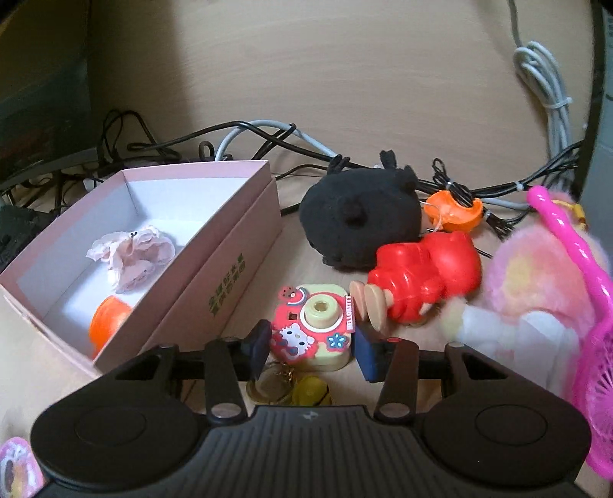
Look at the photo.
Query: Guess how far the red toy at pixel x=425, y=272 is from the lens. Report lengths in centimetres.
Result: around 14.4 centimeters
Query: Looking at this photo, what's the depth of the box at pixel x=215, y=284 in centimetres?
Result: around 16.2 centimeters
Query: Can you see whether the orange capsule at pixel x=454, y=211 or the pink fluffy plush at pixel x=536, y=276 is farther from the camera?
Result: the orange capsule
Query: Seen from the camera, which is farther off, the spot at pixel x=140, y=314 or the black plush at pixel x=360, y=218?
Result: the black plush at pixel x=360, y=218
